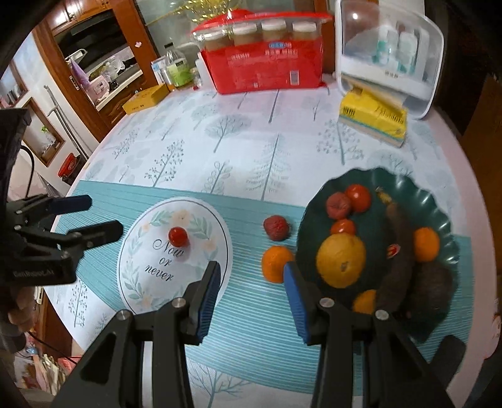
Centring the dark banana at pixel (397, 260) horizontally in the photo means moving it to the left.
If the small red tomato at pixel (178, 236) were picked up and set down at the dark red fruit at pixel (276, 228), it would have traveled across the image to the right.
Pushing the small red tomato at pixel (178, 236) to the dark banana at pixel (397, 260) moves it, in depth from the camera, closer
